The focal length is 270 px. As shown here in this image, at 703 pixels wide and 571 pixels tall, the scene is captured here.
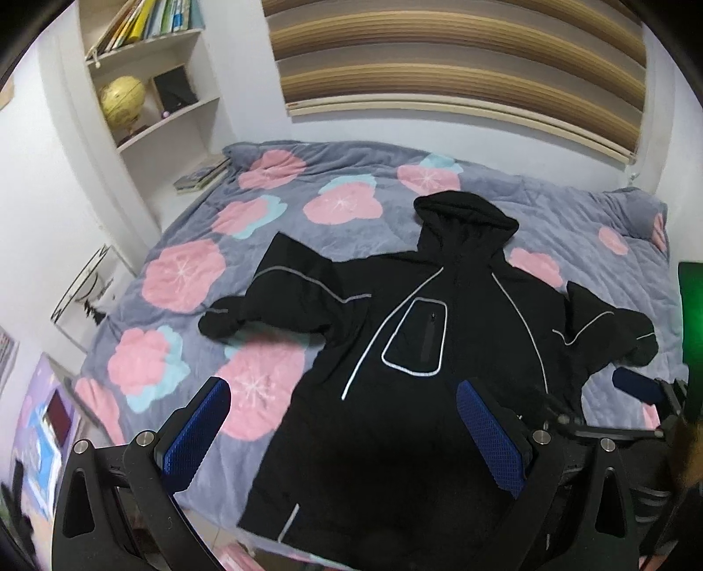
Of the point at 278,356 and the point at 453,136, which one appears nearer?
the point at 278,356

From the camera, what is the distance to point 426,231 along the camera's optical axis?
0.68 metres

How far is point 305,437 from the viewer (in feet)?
1.24

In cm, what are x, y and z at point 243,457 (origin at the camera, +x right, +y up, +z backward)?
(-17.9, -27.0, -38.0)

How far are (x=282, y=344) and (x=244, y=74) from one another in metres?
1.07

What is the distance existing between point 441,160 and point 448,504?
42.10 inches

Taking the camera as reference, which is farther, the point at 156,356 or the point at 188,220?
the point at 188,220

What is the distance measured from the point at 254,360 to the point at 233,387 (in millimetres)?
68

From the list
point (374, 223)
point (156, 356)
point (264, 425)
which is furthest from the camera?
point (374, 223)

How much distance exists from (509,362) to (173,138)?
1.46m

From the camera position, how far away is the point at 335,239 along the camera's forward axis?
2.318 feet

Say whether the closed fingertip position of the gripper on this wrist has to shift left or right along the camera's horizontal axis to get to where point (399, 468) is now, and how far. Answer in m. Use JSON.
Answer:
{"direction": "right", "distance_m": 0.073}

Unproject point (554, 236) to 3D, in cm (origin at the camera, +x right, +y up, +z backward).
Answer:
(62.3, 18.7, -63.9)

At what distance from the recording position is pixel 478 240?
0.63 m

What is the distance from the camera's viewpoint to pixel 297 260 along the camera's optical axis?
1.669ft

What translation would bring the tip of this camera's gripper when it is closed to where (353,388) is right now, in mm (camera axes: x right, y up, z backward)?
(8, -115, -302)

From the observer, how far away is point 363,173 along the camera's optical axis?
941 millimetres

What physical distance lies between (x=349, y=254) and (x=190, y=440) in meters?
0.61

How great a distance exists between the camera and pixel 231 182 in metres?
1.00

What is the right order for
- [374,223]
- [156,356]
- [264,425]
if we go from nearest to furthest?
[264,425]
[156,356]
[374,223]

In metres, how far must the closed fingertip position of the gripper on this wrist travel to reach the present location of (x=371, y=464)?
0.30

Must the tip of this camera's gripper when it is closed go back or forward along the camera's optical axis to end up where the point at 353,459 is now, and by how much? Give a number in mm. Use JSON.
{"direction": "forward", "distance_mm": 219}

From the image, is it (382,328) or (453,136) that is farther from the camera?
(453,136)

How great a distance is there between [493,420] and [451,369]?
389mm

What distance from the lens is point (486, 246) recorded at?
0.62m

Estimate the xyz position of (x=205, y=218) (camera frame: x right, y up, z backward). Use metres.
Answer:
(-0.517, 0.288, -0.857)

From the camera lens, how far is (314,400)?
418mm
